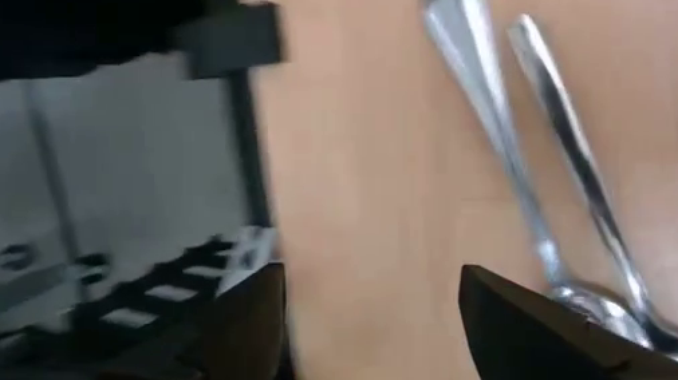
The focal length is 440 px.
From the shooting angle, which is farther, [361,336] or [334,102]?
[361,336]

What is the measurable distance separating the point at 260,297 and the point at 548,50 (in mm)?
123

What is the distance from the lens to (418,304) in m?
0.191

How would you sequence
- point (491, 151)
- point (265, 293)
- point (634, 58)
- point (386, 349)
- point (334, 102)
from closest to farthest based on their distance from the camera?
1. point (265, 293)
2. point (634, 58)
3. point (491, 151)
4. point (334, 102)
5. point (386, 349)

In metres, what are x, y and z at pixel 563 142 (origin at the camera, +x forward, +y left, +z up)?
(0.149, -0.077, 0.016)

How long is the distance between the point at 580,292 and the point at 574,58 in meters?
0.083

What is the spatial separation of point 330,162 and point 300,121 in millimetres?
23

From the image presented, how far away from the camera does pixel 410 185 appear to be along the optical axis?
0.178m

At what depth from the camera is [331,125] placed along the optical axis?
187 millimetres

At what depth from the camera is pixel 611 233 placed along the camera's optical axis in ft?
0.487

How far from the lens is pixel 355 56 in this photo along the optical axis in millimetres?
174

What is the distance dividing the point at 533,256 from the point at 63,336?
0.343 metres

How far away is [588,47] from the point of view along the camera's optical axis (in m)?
0.138

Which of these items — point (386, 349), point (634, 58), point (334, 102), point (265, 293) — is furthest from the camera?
point (386, 349)

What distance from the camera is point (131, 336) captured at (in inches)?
11.65

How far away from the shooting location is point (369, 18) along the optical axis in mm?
167

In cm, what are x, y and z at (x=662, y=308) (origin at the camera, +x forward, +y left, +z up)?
(14.7, -11.1, -4.1)

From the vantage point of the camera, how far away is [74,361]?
29.6cm

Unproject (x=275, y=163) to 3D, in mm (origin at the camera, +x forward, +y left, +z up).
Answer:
(206, 30, 12)

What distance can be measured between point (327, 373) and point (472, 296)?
0.507ft

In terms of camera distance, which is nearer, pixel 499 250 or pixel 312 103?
pixel 499 250

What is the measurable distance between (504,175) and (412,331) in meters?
0.083
